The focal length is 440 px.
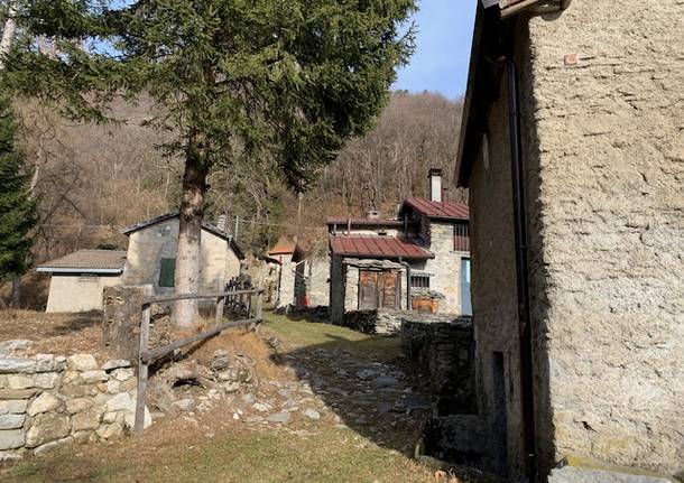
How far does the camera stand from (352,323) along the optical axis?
1805 cm

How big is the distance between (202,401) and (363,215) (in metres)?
39.4

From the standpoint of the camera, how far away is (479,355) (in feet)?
22.2

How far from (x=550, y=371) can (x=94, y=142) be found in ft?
113

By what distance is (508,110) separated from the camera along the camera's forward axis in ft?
13.2

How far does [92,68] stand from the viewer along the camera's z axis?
23.1ft

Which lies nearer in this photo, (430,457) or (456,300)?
(430,457)

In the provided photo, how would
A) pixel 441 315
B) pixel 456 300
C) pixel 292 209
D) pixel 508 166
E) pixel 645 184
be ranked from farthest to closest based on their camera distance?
pixel 292 209
pixel 456 300
pixel 441 315
pixel 508 166
pixel 645 184

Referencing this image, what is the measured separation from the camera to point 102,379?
16.7 ft

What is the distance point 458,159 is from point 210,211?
29223 mm

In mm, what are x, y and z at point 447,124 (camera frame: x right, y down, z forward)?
(11704, -12880, 48344)

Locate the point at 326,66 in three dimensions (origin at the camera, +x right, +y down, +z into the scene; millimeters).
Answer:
(-272, -3141, 7859)

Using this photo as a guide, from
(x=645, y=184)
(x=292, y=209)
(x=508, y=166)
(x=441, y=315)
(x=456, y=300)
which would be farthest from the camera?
(x=292, y=209)

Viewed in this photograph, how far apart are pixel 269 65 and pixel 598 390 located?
22.0 ft

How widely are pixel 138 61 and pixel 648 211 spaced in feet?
23.8

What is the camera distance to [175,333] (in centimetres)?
756

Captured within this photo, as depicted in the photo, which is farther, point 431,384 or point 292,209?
point 292,209

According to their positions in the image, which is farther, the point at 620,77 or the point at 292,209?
the point at 292,209

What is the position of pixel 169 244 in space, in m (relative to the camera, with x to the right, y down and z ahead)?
(-8.80, 0.17, 22.38)

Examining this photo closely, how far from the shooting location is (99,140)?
31.3m

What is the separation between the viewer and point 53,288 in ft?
72.8

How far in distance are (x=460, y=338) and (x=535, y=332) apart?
449 centimetres

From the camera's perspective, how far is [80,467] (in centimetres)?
420
